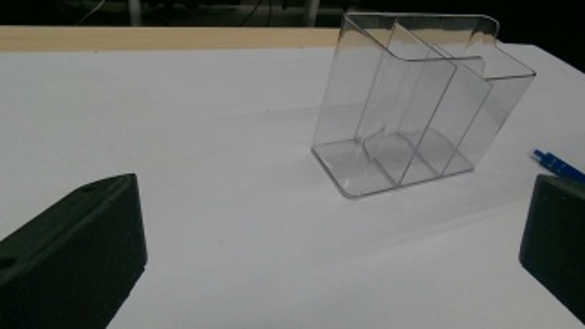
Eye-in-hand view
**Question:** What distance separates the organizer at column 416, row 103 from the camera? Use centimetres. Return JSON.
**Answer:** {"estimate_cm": 22.3}

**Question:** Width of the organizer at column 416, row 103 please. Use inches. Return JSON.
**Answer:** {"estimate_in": 5.3}

